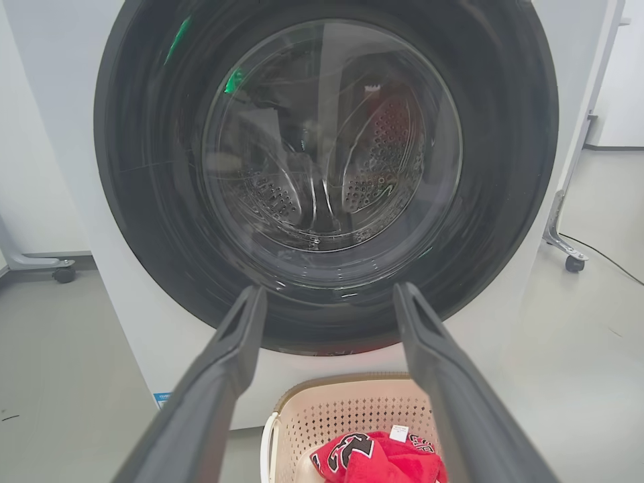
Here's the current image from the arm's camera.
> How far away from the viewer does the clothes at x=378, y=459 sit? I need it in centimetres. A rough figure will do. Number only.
41
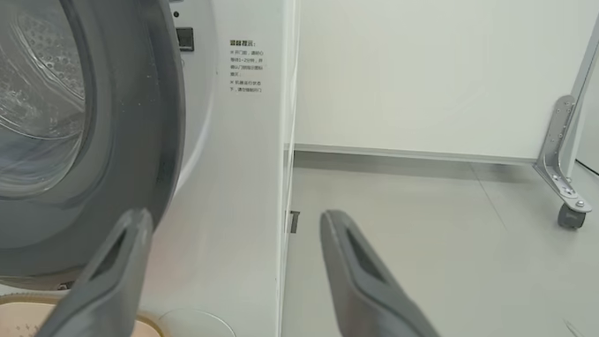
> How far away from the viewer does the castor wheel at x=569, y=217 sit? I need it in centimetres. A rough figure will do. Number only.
93
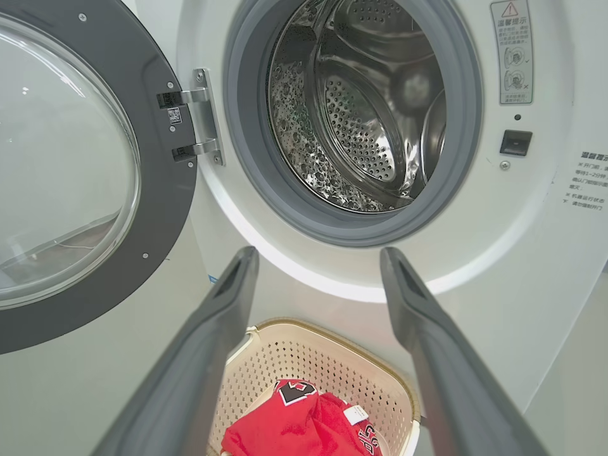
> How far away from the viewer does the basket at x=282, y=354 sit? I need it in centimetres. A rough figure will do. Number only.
51
